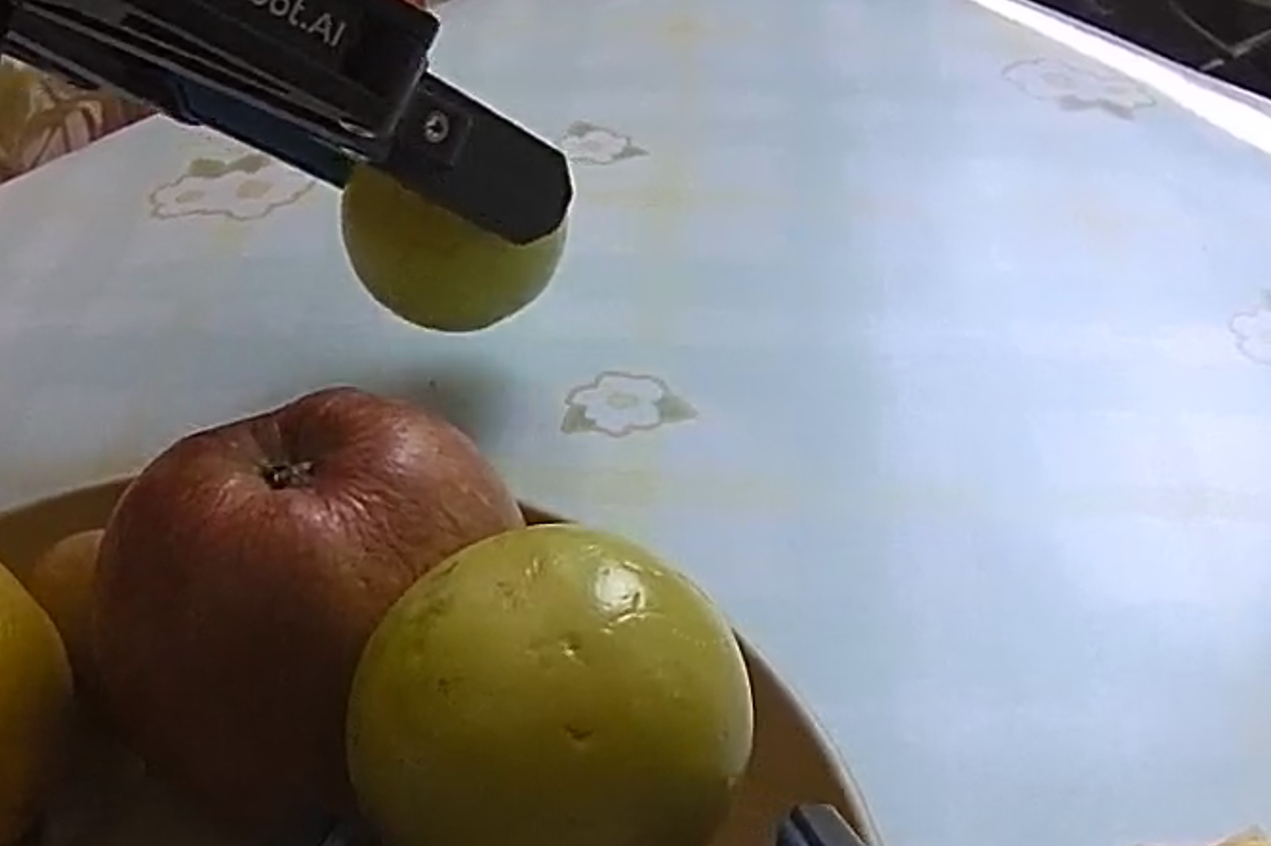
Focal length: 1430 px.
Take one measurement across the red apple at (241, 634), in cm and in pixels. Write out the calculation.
True size ~ 6.2 cm
Edge pixels: (158, 769), (388, 399)
Size in the image = sqrt((388 - 158)**2 + (769 - 399)**2) = 436 px
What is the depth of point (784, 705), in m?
0.195
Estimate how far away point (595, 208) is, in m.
0.352
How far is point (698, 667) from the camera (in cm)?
15.5
